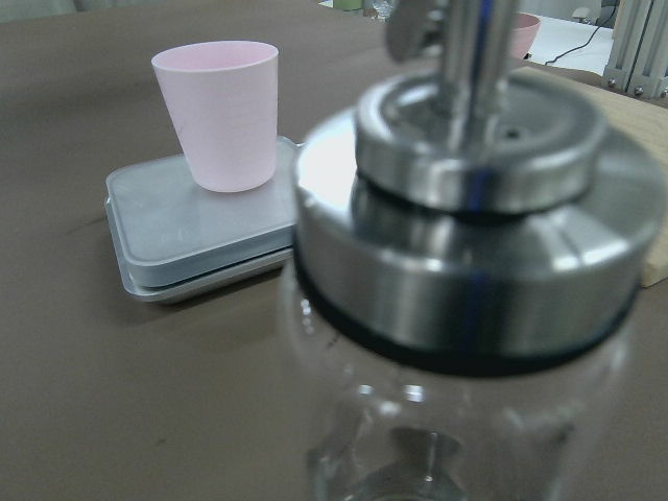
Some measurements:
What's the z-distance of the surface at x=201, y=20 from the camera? I'd say 103.3 cm.
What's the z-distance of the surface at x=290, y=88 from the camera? I'd say 62.8 cm.
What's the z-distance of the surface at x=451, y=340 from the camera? I'd say 26.7 cm.
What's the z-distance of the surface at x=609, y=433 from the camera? I'd say 21.1 cm.
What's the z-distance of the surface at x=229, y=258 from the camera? I'd say 28.4 cm.
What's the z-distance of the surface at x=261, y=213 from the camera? I'd say 30.4 cm.
